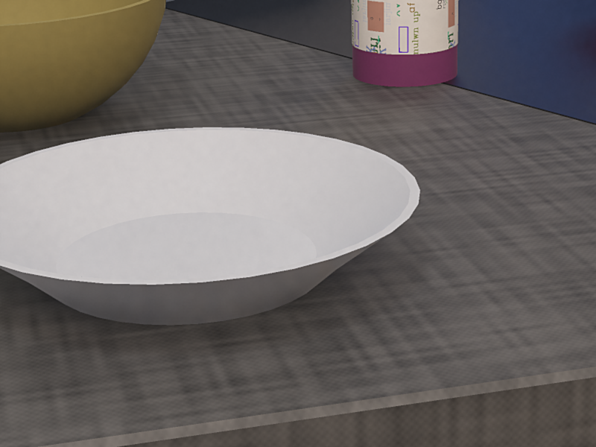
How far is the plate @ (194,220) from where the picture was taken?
~48 cm
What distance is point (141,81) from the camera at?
~67 cm
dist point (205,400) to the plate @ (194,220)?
~12 cm
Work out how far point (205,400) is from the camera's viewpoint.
~36 cm
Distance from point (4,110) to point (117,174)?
~10 cm
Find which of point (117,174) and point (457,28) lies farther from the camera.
point (457,28)
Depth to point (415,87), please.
~65 cm
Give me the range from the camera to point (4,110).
~57 cm
